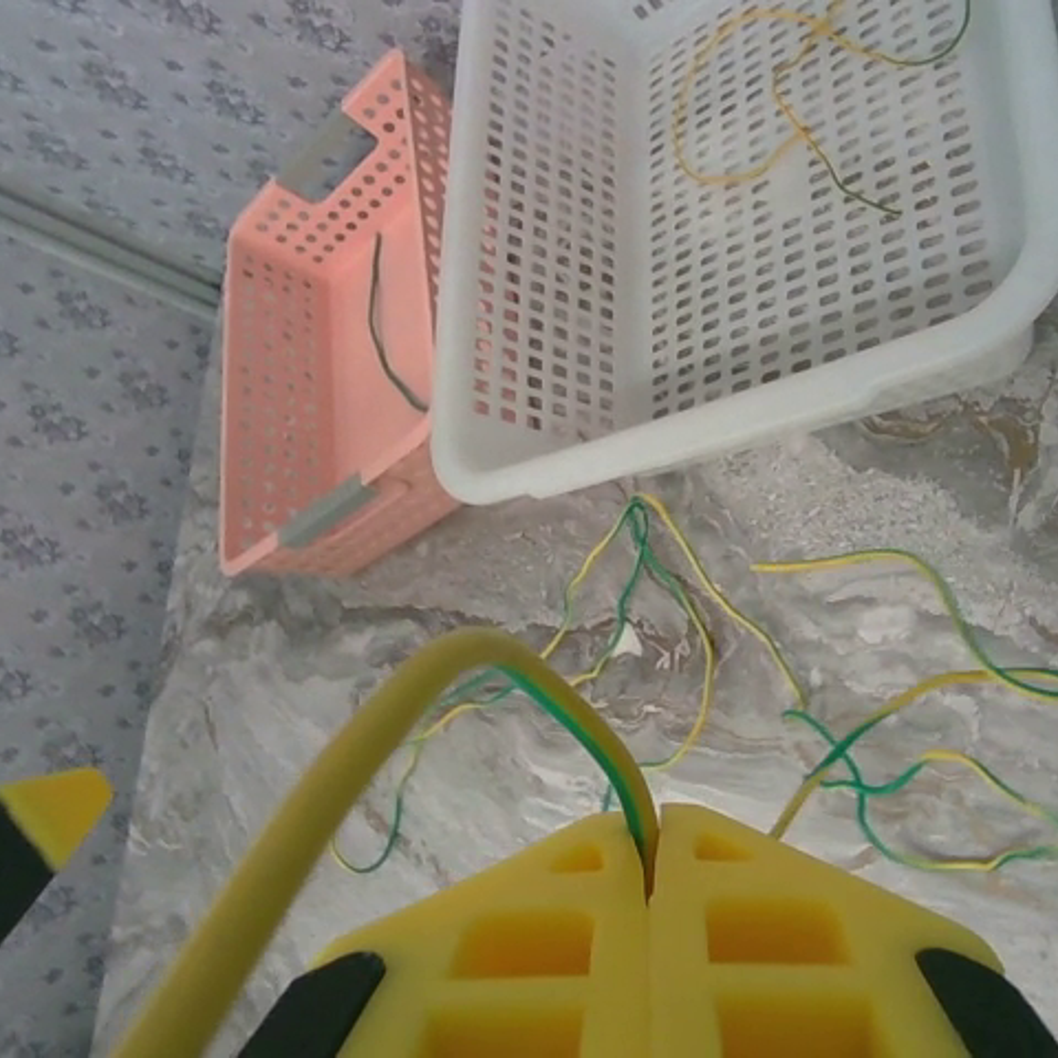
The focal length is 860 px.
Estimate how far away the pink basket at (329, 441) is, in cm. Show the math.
Real size ≈ 31.1 cm
Opposite edges: (338, 113), (338, 574)
Size in the image = 574 − 113 = 461 px
Distance = focal length × real size ÷ size in the image = 860 × 31.1 ÷ 461 = 58.0 cm
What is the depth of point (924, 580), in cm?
33.5
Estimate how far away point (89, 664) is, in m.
0.760
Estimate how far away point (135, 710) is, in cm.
78.3
